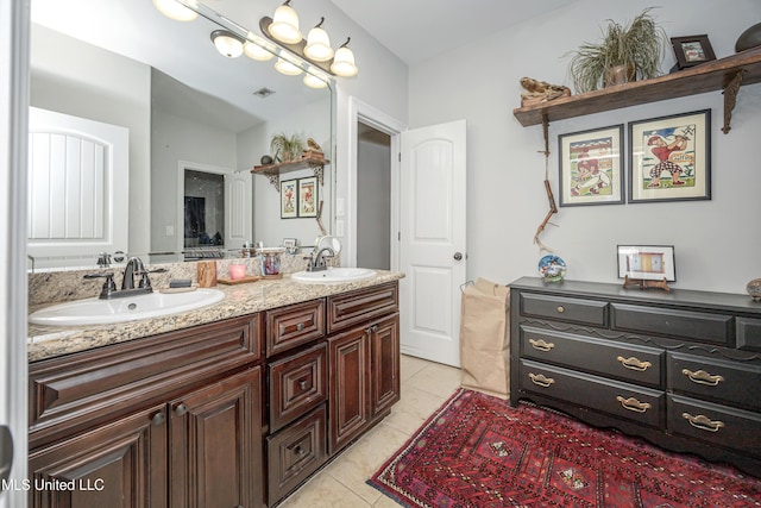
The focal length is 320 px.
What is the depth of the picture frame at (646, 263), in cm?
203.9
